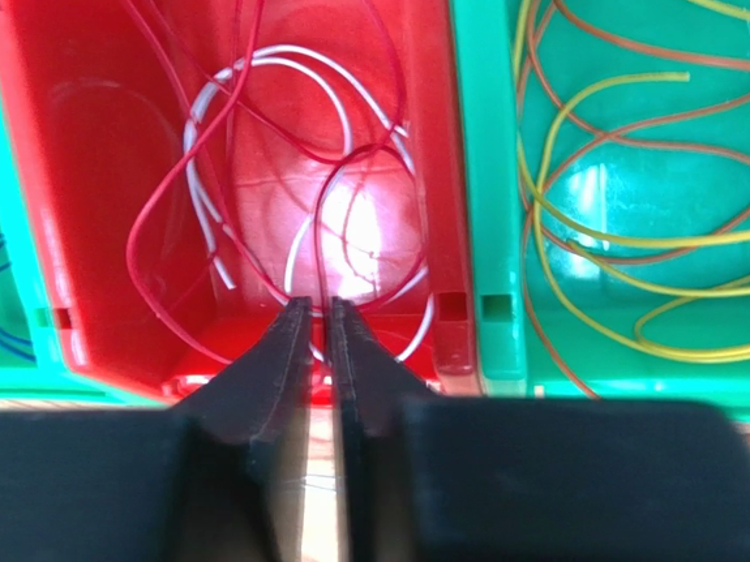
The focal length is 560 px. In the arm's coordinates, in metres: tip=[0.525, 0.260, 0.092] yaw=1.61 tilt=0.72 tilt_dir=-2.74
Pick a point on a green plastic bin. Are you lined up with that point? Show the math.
Green plastic bin: pixel (630, 191)
Going straight down, the gripper lands at: (372, 256)
Gap right in the picture ≈ 0.084 m
Gap up in the picture ≈ 0.028 m
Picture right, in the arm's axes = (cos(yaw), sin(yaw)) = (cos(1.61), sin(1.61)) = (-0.039, 0.999)
Picture up, in the arm's axes = (-sin(yaw), cos(yaw)) = (-0.999, -0.039)
Move = gap right * picture right + gap up * picture up = 0.084 * (-0.039, 0.999) + 0.028 * (-0.999, -0.039) = (-0.031, 0.083) m
New position = tip + move = (0.525, 0.260) + (-0.031, 0.083) = (0.494, 0.343) m
Length of the move = sqrt((-0.031)^2 + 0.083^2) = 0.089 m
Lined up (within 0.02 m)? 0.089 >= 0.02, so no
